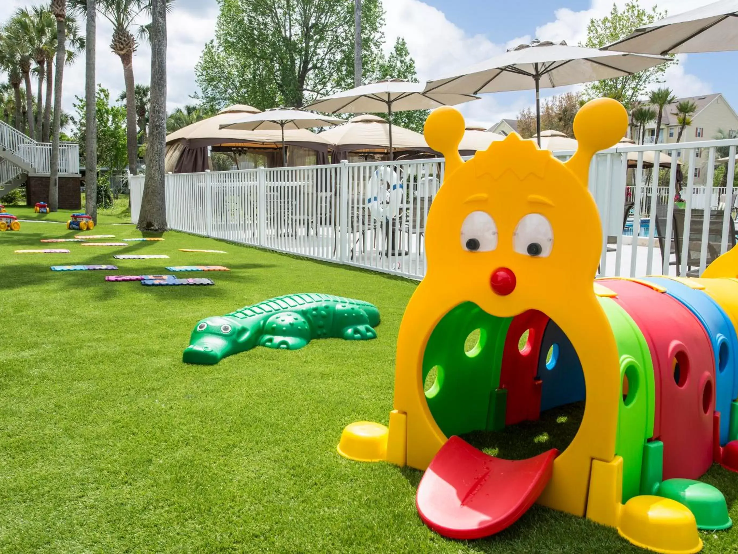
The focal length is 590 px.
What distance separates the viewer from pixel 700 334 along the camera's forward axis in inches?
101

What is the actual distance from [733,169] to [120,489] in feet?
16.0

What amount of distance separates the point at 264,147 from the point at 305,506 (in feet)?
65.1

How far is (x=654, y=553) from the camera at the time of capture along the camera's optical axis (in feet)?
6.49

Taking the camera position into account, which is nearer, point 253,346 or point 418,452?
point 418,452

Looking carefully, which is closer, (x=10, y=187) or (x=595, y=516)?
(x=595, y=516)

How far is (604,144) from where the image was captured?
206 cm

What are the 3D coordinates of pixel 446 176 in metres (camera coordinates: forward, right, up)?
(2.45, 0.32, 0.42)

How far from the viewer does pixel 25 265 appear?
27.5 feet

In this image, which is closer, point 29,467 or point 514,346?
point 29,467

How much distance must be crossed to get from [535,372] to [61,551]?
7.86 feet

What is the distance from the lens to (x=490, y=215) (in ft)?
7.50

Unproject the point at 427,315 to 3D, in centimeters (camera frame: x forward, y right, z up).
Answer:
(248, 25, -16)

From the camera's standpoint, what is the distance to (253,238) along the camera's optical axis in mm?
12949

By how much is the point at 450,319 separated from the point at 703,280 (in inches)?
59.1

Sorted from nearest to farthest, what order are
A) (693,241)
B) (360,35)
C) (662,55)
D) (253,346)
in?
(253,346), (693,241), (662,55), (360,35)

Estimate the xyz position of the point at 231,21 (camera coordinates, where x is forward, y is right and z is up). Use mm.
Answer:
(36569, -8474, 15702)

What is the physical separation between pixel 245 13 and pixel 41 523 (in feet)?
126

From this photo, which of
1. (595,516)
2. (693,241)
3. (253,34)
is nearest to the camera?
(595,516)

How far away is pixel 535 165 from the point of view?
7.12ft

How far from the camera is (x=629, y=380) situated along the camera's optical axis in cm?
222

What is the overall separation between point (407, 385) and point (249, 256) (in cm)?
863

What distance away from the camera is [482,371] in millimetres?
3052
